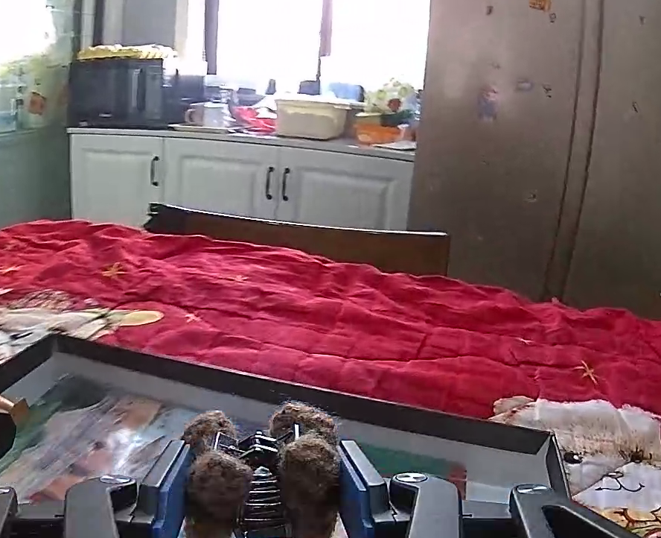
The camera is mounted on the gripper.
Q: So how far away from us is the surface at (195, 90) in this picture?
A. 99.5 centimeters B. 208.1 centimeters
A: B
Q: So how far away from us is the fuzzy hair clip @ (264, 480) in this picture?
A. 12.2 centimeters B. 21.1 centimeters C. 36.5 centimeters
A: A
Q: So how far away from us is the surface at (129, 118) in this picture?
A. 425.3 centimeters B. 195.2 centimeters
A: B
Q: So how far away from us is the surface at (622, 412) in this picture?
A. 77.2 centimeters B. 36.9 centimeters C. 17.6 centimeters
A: B
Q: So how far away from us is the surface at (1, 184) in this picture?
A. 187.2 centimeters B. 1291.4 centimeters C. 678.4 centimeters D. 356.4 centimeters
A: A
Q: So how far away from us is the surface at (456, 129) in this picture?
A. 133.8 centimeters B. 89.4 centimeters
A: A
